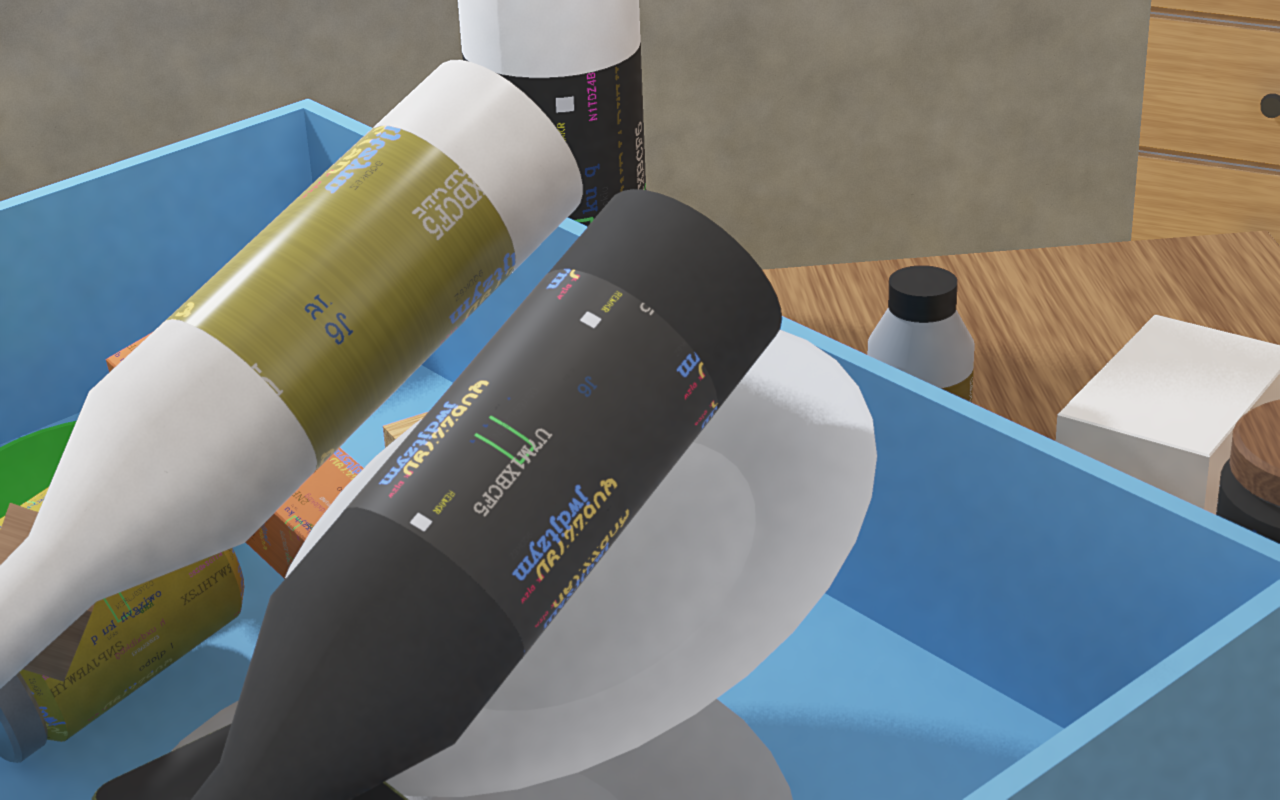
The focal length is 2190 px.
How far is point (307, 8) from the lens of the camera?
4.498ft

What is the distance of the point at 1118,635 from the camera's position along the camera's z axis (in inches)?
31.56

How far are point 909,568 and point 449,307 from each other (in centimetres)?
21.9

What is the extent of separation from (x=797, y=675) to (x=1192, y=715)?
216 mm

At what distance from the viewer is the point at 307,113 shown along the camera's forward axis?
3.638 feet

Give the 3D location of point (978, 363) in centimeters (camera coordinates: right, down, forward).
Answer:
(17.0, -1.8, 110.0)

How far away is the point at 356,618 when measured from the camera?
67.0 cm

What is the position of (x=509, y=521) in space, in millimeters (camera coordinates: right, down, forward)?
(-41, 38, 690)

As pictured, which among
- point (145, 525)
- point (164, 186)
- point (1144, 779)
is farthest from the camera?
point (164, 186)

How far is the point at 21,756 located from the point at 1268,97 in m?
1.899

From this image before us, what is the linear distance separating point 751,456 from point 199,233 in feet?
1.335

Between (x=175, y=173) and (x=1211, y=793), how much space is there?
23.39 inches

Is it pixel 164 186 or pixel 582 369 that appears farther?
pixel 164 186

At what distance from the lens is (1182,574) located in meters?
0.766

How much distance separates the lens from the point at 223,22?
1.370 m

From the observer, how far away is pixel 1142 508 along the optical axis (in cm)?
76.9

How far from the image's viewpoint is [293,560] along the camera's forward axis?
0.870 m

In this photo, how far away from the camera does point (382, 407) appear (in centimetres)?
107.7

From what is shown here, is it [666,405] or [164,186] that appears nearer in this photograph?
[666,405]

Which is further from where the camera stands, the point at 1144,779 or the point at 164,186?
the point at 164,186

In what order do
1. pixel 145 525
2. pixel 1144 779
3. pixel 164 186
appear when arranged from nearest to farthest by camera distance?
pixel 1144 779
pixel 145 525
pixel 164 186

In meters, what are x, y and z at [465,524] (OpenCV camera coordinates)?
(-0.055, 0.039, 0.686)

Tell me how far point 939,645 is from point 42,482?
16.41 inches
